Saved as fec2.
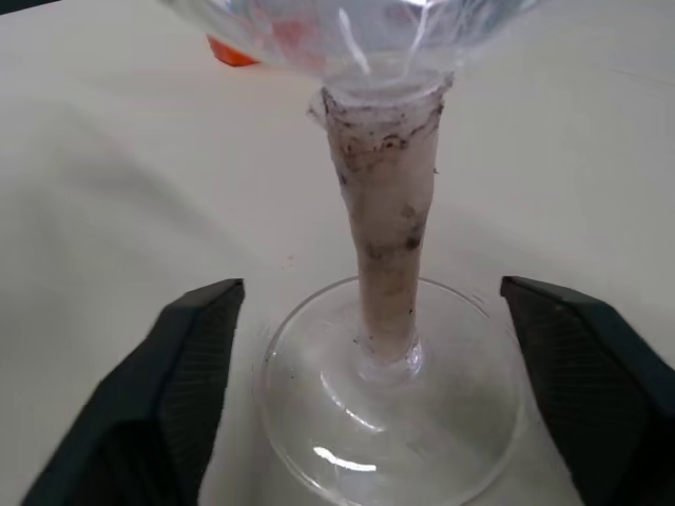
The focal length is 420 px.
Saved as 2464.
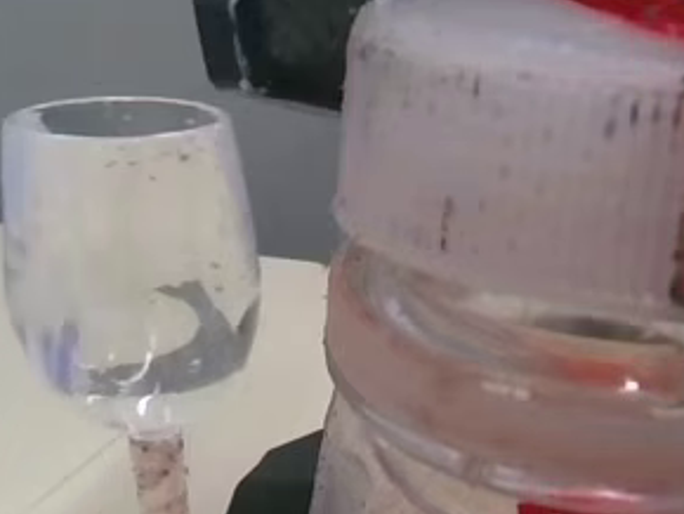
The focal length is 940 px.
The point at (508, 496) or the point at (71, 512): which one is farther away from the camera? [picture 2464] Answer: The point at (71, 512).
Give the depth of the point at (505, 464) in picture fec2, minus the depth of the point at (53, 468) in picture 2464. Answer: -33 cm.
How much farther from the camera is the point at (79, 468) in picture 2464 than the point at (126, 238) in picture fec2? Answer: 26 cm.
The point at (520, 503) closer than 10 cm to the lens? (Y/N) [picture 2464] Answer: Y.
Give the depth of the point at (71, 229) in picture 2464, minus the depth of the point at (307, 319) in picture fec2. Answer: 12 cm.
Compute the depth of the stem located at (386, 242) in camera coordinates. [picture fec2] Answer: 7 cm.
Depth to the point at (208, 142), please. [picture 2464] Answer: 25 cm.
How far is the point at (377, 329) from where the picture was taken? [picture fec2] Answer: 10 cm.
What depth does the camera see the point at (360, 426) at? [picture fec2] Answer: 10 cm.
